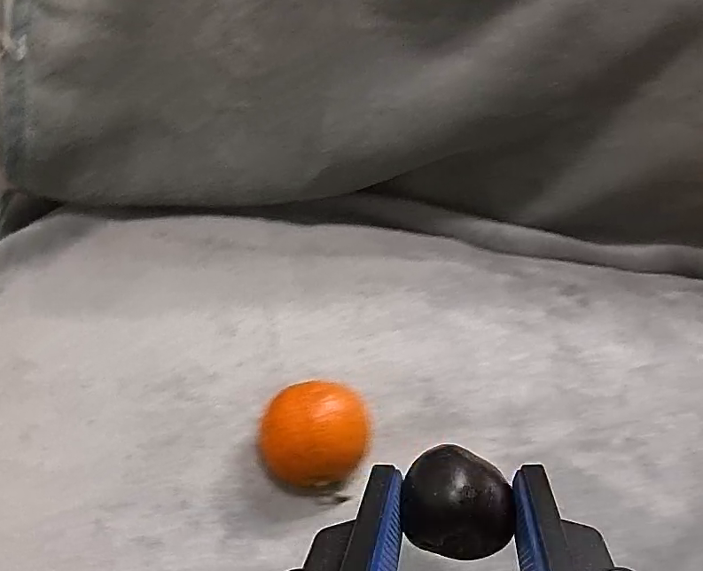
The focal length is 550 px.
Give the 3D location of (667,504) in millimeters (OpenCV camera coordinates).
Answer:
(123, 87, 178)

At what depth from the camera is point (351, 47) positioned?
0.23 meters

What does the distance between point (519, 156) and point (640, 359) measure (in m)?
0.13

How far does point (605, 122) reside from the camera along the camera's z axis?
266 millimetres

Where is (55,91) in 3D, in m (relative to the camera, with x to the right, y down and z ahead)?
(-0.140, -0.090, 0.215)

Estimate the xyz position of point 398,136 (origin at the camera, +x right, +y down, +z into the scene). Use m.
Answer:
(0.020, -0.071, 0.252)

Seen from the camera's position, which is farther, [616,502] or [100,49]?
[100,49]

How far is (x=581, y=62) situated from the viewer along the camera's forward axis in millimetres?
230

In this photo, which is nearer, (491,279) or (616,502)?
(616,502)

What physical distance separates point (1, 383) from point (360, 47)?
0.686ft

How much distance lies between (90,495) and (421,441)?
12.2 centimetres

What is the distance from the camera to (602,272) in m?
0.29

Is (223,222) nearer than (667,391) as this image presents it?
No

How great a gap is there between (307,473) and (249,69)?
180 mm

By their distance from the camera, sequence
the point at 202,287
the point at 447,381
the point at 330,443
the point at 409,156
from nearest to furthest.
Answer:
the point at 330,443 → the point at 447,381 → the point at 202,287 → the point at 409,156

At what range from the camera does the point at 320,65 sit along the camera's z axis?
23.9 cm

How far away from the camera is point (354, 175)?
10.67 inches

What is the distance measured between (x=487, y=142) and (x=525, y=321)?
0.307 feet

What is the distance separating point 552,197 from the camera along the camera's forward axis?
0.986 ft

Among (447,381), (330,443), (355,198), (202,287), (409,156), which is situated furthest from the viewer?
(355,198)

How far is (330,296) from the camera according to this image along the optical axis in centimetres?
24.8

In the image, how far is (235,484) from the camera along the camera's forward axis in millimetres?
173

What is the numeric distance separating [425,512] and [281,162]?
0.20 meters
